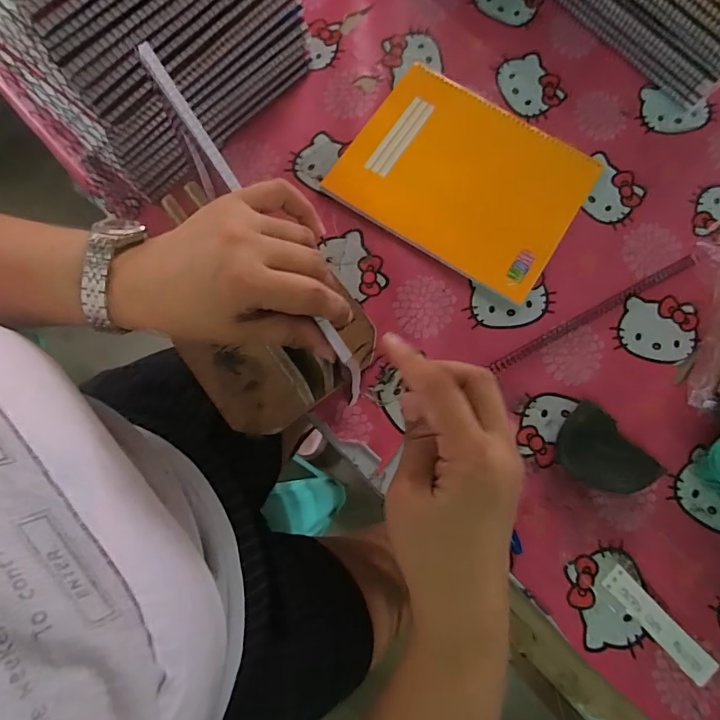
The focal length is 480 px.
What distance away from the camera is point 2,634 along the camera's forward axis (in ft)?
0.55

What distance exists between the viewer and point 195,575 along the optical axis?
0.787 feet

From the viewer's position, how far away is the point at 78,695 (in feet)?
0.56

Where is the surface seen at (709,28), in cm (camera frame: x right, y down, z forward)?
(34.6, -32.8, 47.1)

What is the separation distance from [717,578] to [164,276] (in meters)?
0.52

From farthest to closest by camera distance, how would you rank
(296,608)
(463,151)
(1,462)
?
(463,151), (296,608), (1,462)

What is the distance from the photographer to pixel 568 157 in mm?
522

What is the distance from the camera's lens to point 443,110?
538 mm

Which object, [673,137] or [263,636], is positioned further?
[673,137]

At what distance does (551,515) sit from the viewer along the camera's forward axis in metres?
0.44

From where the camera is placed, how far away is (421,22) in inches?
22.31

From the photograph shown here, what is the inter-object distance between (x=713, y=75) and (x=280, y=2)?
0.45 metres

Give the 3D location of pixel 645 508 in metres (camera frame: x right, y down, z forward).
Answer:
(0.266, 0.138, 0.442)

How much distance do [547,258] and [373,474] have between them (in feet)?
0.94

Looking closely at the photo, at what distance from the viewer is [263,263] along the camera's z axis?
24.2 cm

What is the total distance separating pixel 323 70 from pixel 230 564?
0.53m

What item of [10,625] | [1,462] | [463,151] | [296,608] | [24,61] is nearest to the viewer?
[10,625]

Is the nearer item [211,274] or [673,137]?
[211,274]

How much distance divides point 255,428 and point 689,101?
59.1 cm

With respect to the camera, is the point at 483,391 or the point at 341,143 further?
the point at 341,143

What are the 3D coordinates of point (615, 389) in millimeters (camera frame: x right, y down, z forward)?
(252, 29, 470)

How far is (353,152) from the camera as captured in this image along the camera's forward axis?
520 millimetres

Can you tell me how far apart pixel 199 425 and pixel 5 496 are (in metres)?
0.25
